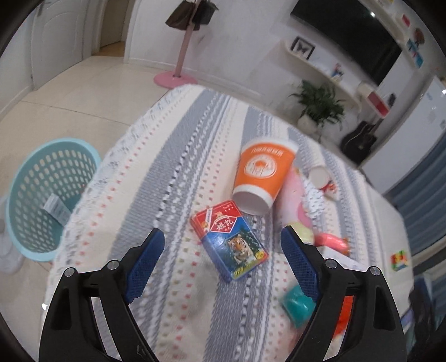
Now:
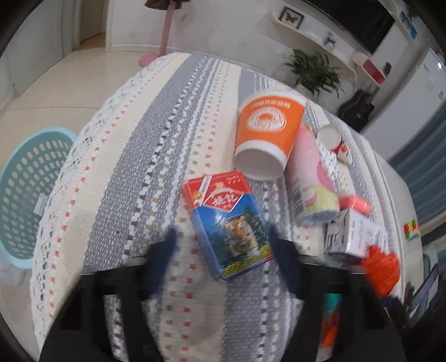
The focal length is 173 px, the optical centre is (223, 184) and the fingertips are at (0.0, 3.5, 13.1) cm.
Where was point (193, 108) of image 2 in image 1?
[203, 147]
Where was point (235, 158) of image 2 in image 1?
[233, 195]
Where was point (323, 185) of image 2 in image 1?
[301, 223]
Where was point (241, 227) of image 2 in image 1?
[239, 242]
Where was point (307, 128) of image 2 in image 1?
[296, 172]
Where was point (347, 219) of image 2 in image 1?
[321, 251]
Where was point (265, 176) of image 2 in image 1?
[255, 212]
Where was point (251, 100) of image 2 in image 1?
[251, 145]
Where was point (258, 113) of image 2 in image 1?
[255, 159]
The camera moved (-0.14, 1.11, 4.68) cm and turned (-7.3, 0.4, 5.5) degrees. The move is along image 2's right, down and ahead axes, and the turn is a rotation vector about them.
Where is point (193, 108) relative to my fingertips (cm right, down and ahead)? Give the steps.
Same point in image 1: (203, 147)
Lens distortion: too large to triangulate
Estimated depth ≈ 20.4 cm
Right of the camera ≈ -3.8 cm
Down from the camera ≈ -9.7 cm
From the fingertips = (right, down, depth) - fingertips = (-3.8, -9.7, 20.4) - (0.0, 3.5, 13.1) = (-3.8, -13.2, 7.3) cm
Between the fingers? no
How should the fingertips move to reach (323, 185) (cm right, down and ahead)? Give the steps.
Same point in image 1: (301, 223)
Lens distortion: too large to triangulate
Estimated depth ≈ 14.7 cm
Right of the camera ≈ 9.7 cm
Down from the camera ≈ 0.1 cm
From the fingertips = (right, down, depth) - fingertips = (9.7, 0.1, 14.7) - (0.0, 3.5, 13.1) = (9.7, -3.4, 1.6) cm
Between the fingers? no
